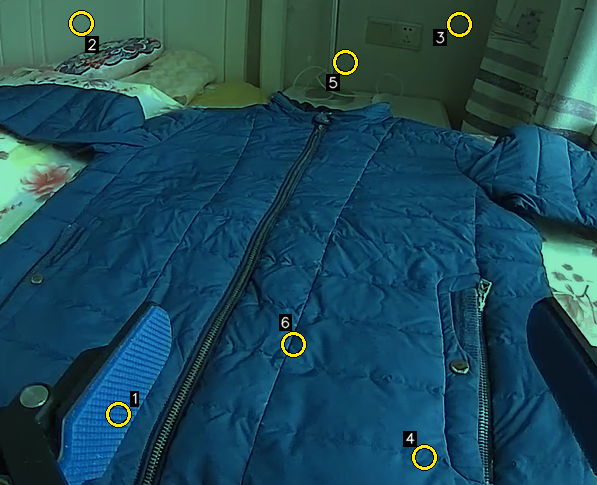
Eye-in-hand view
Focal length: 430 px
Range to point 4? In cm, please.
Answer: 21.2cm
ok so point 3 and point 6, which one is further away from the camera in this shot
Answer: Point 3
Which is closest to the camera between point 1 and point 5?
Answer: Point 1
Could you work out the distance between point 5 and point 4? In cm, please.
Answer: 127.9cm
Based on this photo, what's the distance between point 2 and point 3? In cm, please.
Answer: 137.9cm
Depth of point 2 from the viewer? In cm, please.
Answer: 134.9cm
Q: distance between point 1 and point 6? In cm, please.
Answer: 20.2cm
